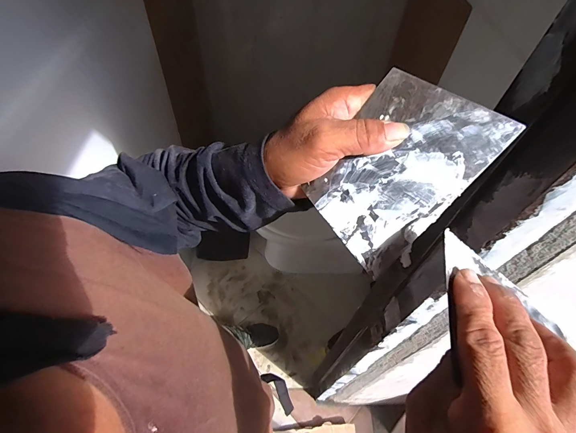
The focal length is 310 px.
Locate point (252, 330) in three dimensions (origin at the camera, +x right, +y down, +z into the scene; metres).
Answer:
(-0.179, 0.572, 1.583)

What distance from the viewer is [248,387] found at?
43.2cm

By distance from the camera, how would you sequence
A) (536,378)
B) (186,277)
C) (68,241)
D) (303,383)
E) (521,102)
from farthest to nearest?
(303,383), (186,277), (521,102), (68,241), (536,378)

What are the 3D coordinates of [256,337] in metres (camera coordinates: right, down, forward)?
(-0.160, 0.604, 1.572)

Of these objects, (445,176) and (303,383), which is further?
(303,383)

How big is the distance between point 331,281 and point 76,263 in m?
1.590

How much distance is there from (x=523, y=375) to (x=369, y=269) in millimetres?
114

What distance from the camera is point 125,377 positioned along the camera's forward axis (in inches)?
7.91

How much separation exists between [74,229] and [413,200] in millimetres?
254

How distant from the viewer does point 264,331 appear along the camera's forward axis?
1.579m

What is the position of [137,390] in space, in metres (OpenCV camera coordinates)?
(-0.098, 0.114, 0.205)

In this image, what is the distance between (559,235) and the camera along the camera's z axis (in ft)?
0.966

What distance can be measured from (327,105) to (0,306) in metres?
0.232

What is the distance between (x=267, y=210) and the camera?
29.8cm

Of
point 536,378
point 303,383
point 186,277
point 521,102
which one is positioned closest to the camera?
point 536,378

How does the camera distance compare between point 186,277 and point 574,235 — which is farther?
point 186,277

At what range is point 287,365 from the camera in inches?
61.26

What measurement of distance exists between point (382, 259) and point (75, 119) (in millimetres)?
799

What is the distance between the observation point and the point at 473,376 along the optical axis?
6.45 inches

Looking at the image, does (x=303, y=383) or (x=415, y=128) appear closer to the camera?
(x=415, y=128)

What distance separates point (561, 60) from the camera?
23.3cm

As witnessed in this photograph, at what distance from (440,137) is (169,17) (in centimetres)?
161.1

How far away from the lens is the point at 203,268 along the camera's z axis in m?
1.856
